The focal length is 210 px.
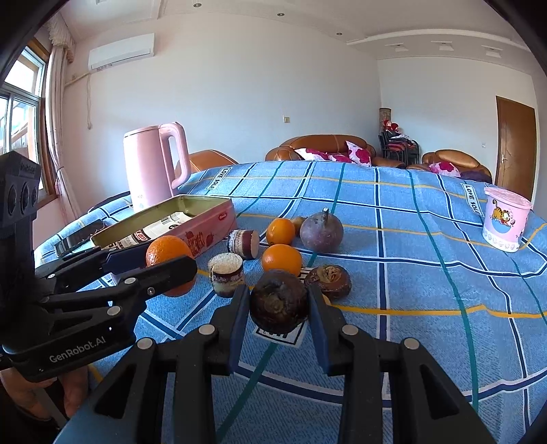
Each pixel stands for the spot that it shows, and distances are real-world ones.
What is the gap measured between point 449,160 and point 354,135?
1.78 m

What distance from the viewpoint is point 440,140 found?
268.1 cm

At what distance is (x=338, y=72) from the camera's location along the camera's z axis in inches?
106.06

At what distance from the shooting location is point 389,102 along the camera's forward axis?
3.26m

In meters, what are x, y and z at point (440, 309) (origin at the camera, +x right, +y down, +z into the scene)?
(0.141, 0.064, 0.131)

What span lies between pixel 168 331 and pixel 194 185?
1.598 feet

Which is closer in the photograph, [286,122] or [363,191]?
[363,191]

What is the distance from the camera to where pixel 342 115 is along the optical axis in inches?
119.79

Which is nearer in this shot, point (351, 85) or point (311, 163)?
point (311, 163)

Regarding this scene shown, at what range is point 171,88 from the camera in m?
1.71

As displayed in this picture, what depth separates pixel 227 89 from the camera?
80.56 inches

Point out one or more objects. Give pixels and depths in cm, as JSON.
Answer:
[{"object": "dark wrinkled fruit", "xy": [279, 301], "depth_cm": 10.6}]

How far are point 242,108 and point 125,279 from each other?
2.70 meters

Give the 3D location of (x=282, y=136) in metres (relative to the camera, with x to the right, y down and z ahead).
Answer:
(0.085, -1.352, 2.666)

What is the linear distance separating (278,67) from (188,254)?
3.13 meters

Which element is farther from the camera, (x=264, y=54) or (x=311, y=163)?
(x=264, y=54)

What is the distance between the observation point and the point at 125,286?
0.09 m

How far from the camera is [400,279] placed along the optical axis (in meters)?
0.18
